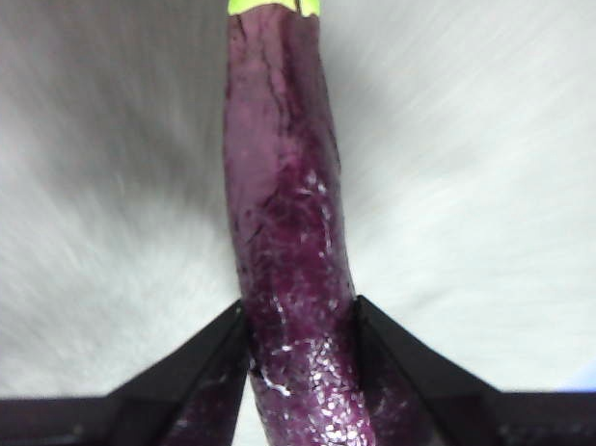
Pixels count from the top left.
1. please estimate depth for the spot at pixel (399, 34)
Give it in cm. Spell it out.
sixteen centimetres
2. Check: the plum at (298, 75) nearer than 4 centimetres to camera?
can't see any plum
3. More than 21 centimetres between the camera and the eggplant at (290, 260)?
no
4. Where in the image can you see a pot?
can't see any pot
